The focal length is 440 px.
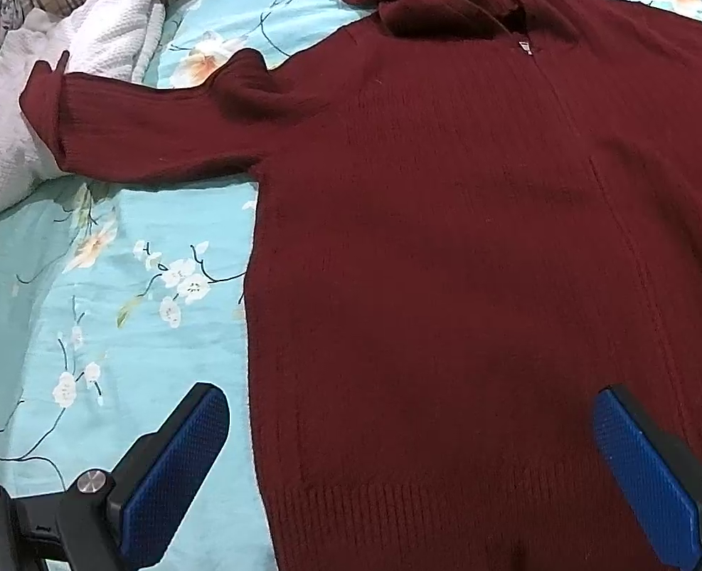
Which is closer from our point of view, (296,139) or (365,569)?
(365,569)

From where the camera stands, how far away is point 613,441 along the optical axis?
92 millimetres

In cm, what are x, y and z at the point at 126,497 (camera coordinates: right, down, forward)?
(-4.5, 4.1, 7.1)

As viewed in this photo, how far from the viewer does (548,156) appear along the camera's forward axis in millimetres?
257

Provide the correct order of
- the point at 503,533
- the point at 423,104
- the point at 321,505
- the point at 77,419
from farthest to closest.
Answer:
the point at 423,104 > the point at 77,419 > the point at 321,505 > the point at 503,533

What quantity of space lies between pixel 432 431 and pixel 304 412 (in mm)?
66

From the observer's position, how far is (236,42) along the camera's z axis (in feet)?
1.435

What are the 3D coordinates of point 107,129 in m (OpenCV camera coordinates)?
(-0.248, -0.148, 0.372)

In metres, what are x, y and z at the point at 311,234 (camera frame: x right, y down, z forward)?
(-0.025, -0.031, 0.274)

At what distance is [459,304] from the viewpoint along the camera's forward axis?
9.01 inches

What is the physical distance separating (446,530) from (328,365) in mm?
103

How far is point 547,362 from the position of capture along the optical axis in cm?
20.0

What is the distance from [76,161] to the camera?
35.1 centimetres

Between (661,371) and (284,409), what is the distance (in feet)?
0.639

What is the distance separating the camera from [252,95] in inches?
13.76

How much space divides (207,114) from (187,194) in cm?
9.3

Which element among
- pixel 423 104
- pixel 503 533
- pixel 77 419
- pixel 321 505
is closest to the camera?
pixel 503 533

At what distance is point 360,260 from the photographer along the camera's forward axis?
0.255 m

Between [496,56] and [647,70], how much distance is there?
0.133 m

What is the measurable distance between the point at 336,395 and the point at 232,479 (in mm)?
74

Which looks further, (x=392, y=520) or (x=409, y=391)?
(x=409, y=391)

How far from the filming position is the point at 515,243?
237 millimetres

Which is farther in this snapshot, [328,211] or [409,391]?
[328,211]
